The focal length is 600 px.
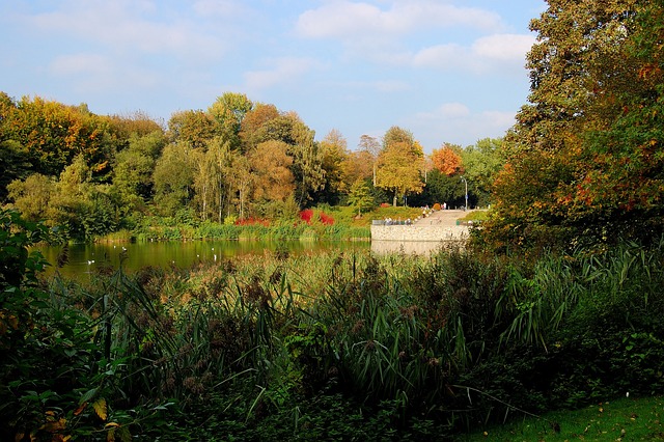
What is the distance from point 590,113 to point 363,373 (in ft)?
26.6

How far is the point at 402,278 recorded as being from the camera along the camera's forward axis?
6984mm

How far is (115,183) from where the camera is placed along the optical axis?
3988 cm

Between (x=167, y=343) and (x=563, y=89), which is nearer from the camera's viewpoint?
(x=167, y=343)

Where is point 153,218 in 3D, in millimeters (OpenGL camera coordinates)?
(-11691, 169, -38938)

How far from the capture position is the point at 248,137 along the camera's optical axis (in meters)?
49.9

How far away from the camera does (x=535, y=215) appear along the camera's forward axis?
32.6 feet

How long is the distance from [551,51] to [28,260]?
65.8ft

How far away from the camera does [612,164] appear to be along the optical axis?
305 inches

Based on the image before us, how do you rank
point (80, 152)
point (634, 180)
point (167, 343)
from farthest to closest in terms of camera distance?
point (80, 152), point (634, 180), point (167, 343)

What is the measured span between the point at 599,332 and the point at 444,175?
5533 centimetres

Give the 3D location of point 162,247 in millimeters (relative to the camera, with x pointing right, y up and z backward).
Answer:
(-8626, -1345, -30312)

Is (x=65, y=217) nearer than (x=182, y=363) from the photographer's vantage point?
No

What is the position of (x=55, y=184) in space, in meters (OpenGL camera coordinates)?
(-15.76, 2.10, -33.97)

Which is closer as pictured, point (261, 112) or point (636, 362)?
point (636, 362)

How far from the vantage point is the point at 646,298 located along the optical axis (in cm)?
553

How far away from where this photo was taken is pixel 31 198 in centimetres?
3114

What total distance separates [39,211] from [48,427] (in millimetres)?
32115

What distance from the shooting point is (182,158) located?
41.5m

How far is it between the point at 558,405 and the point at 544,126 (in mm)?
16241

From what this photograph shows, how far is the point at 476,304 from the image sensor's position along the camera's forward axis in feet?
17.3

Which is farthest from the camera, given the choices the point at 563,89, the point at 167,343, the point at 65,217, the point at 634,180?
the point at 65,217

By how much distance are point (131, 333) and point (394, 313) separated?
2.13m
